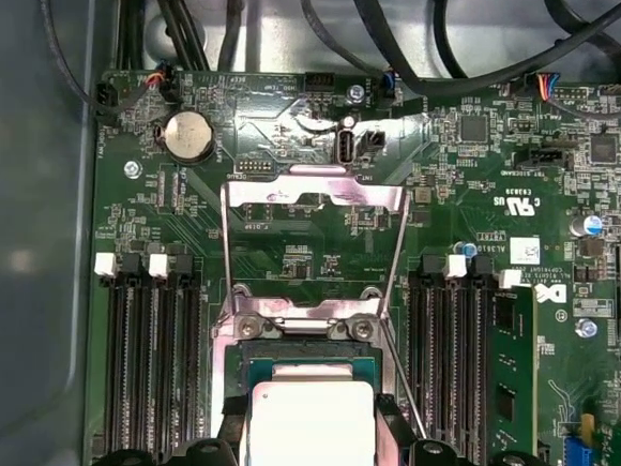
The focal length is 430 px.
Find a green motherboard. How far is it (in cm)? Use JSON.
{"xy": [504, 176], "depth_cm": 18.3}
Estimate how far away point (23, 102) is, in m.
0.132
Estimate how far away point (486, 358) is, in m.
0.173
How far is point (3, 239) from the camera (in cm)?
12.5
